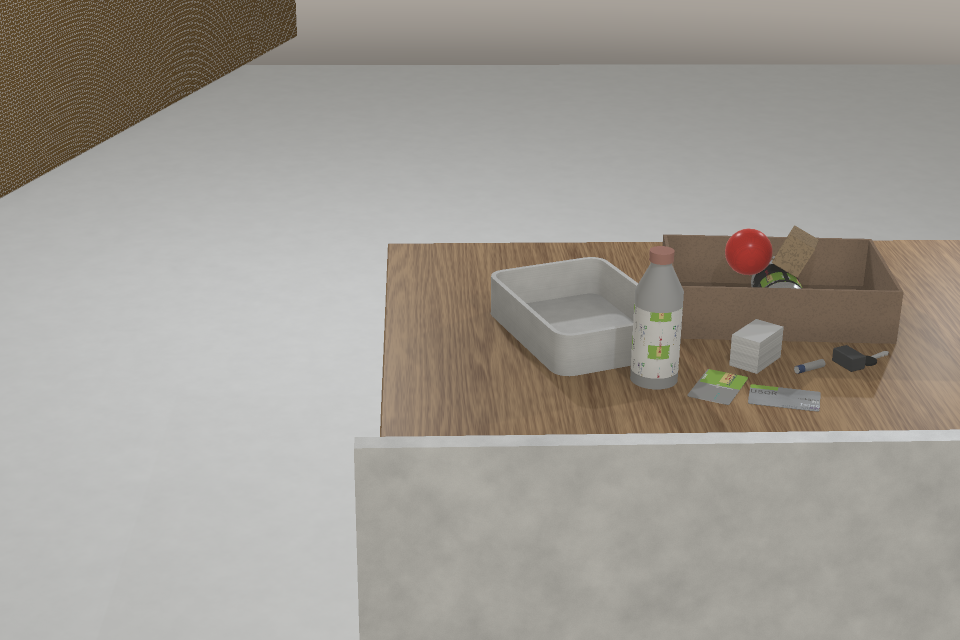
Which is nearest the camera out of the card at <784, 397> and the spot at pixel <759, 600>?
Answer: the spot at pixel <759, 600>
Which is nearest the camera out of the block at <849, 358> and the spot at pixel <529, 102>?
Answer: the block at <849, 358>
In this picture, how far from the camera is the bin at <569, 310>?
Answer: 2.01 m
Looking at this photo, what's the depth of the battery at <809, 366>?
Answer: 1.84 m
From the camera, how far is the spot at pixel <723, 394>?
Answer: 1.78 m
